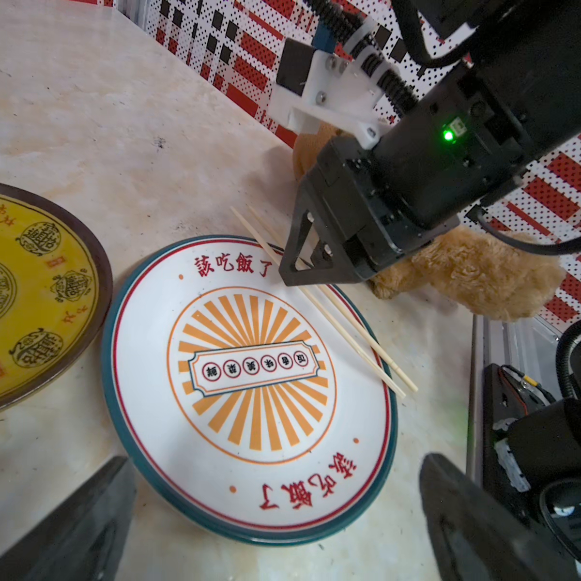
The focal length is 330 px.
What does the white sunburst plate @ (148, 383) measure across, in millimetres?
179
